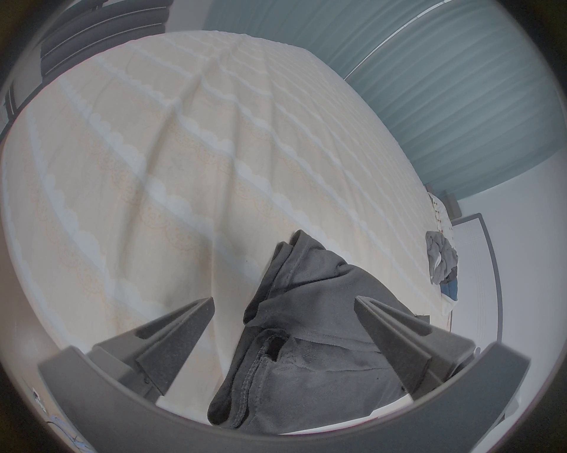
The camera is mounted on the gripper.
1. camera to the point at (173, 170) distance pls
[A] 307 mm
[B] 115 mm
[C] 188 mm
B
2. Along the viewing direction, how far away is the point at (279, 199)?
[A] 249 mm
[B] 166 mm
[C] 563 mm
[D] 374 mm
B
3. Which one's nearer, the point at (342, 149) or the point at (365, 244)?
[A] the point at (342, 149)
[B] the point at (365, 244)
B
4. Which object lies further away from the lens, the point at (255, 207) or the point at (159, 237)?
[A] the point at (159, 237)
[B] the point at (255, 207)
B
5. In this image, is the point at (190, 227) over 190 mm away from the camera?
[A] Yes
[B] No
B
6. If you stretched a string from the point at (173, 170) straight to the point at (159, 237), how long would it be?
[A] 7 mm
[B] 14 mm
[C] 62 mm
[D] 30 mm
C
